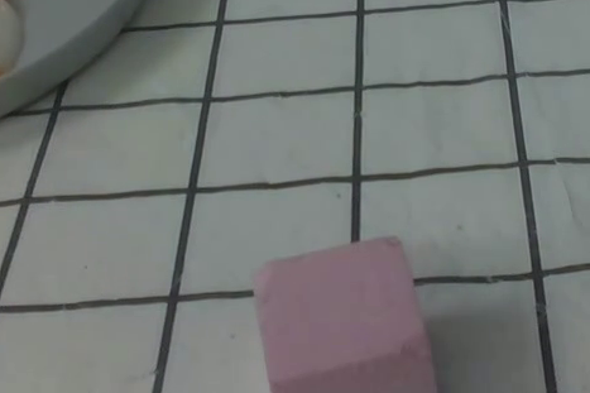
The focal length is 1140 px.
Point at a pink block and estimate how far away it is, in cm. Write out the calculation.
Pixel: (339, 311)
Edge pixels: (268, 370), (426, 335)
Apparent span = sqrt((426 - 268)**2 + (370 - 335)**2) = 162 px
Actual span ~ 3.4 cm
Distance = focal length * actual span / apparent span = 1140 * 3.4 / 162 = 23.9 cm
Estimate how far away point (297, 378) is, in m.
0.238
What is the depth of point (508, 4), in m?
0.386
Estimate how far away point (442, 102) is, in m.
0.352
